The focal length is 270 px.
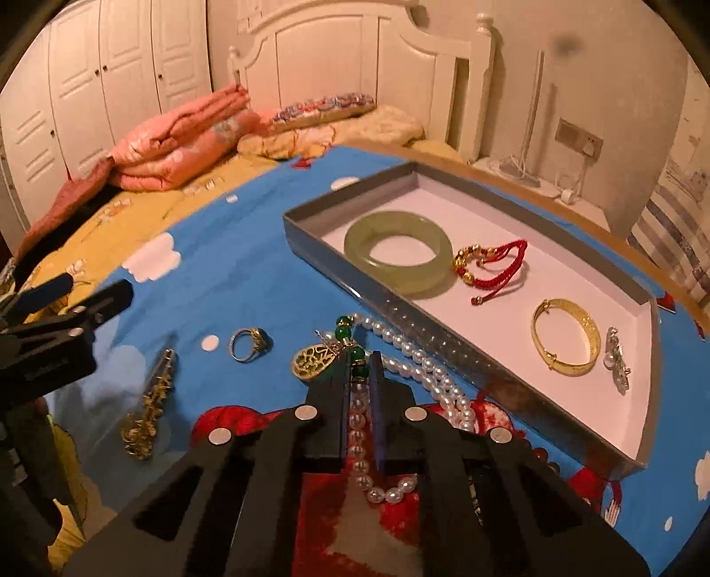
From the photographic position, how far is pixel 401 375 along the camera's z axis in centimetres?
14.0

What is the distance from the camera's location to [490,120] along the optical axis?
0.753 metres

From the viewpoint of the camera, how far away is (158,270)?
197 millimetres

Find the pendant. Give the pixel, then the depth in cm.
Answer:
(313, 360), 14.0 cm

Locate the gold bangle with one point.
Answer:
(564, 337)

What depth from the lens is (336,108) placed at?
737 millimetres

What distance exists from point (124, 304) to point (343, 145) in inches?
15.33

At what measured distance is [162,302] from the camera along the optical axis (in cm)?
17.4

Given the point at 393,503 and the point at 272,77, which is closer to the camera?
the point at 393,503

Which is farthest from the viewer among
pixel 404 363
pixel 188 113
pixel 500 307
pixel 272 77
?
pixel 272 77

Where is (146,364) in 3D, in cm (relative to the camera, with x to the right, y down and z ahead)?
(-13.9, 4.7, 13.7)

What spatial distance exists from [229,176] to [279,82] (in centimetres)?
85.0

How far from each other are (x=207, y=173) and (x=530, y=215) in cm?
96.7

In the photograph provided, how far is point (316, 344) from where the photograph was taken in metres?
0.154

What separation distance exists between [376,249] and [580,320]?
0.170 metres

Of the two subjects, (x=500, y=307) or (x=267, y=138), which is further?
(x=267, y=138)

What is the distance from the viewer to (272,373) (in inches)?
5.56

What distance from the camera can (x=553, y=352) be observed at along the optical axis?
0.465 feet

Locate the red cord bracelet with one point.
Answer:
(493, 266)

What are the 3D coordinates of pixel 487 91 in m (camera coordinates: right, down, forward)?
(0.445, -0.686, 0.665)

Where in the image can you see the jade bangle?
[398, 253]

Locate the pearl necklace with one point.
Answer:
(417,355)

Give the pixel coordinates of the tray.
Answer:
(639, 351)
